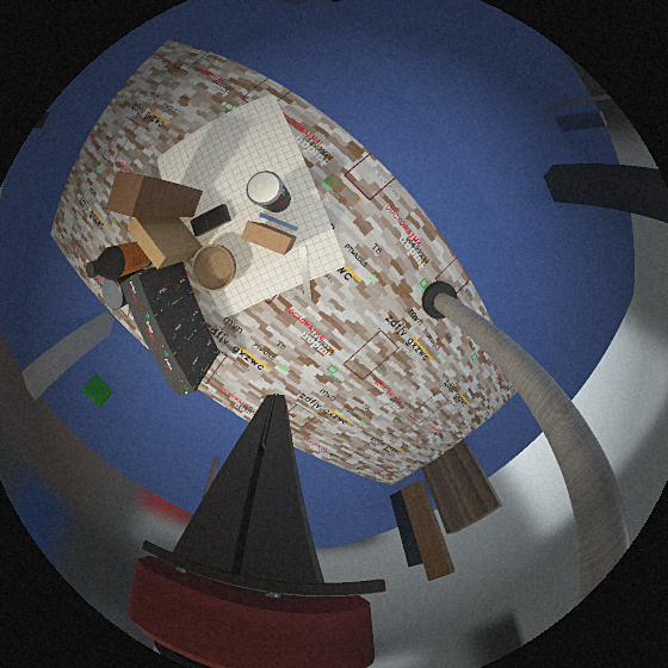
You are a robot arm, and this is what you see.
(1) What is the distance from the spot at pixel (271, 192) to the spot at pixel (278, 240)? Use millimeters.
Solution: 73
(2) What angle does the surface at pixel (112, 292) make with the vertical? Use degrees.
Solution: 89
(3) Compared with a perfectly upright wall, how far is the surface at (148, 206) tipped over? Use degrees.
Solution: 0
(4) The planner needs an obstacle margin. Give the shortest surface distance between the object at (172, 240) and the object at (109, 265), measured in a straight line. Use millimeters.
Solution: 68
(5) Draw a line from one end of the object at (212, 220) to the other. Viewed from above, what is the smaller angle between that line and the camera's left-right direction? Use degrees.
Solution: 15
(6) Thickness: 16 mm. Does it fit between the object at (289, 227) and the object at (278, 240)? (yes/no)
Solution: No.
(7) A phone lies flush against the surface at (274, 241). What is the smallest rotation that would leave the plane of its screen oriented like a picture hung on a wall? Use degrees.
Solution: 90
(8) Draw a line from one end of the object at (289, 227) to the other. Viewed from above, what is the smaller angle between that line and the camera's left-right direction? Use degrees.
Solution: 26
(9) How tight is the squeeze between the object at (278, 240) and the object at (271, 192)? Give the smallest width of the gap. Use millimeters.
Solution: 27
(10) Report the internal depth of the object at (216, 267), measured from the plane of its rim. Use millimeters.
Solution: 38
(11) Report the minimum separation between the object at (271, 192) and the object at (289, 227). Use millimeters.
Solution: 9
